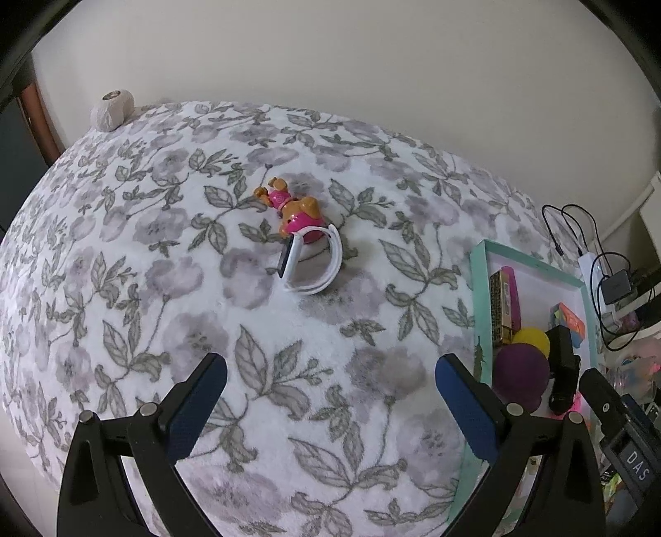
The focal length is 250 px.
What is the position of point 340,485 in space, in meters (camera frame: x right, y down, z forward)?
(0.008, 0.154, 0.149)

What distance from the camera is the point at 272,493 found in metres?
0.141

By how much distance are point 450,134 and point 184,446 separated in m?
0.491

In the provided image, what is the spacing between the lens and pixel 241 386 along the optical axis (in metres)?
0.176

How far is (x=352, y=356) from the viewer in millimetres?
196

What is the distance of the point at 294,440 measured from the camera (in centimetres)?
16.3

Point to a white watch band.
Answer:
(315, 264)

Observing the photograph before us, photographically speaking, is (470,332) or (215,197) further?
(215,197)

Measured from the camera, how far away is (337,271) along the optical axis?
8.17 inches

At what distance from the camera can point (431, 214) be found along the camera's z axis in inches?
10.66

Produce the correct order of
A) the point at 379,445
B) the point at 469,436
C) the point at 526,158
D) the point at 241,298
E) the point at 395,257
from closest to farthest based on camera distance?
1. the point at 469,436
2. the point at 379,445
3. the point at 241,298
4. the point at 395,257
5. the point at 526,158

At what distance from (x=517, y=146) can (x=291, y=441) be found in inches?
20.78

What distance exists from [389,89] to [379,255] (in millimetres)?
299

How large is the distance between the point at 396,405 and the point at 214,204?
265 mm

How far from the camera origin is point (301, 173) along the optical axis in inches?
10.92

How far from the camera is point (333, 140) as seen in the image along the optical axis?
0.317 metres

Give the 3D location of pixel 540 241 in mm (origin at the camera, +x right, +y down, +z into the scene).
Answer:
(318, -64, 282)

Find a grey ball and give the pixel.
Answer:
(112, 110)

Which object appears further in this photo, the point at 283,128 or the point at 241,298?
the point at 283,128
